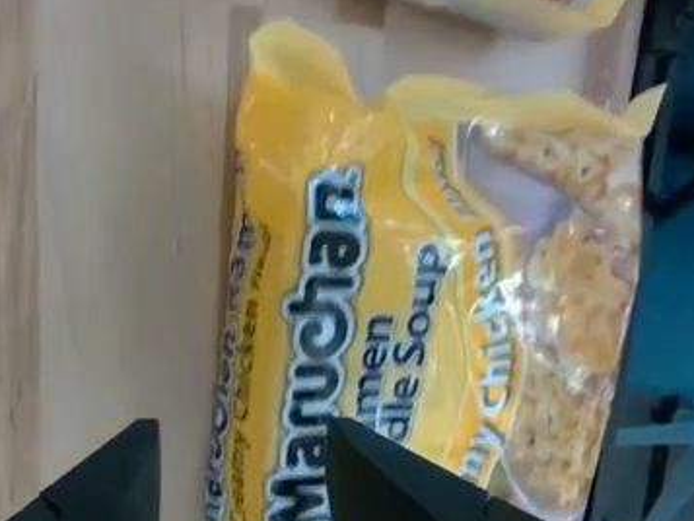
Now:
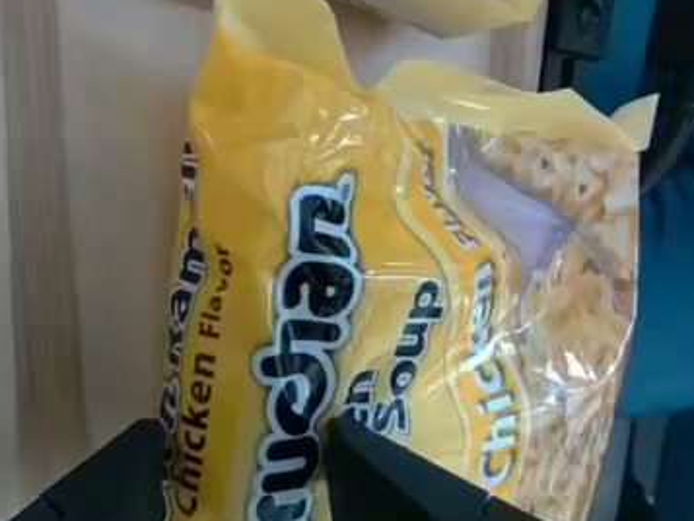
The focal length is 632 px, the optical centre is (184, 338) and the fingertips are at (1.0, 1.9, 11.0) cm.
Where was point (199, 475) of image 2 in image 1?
[248, 391]
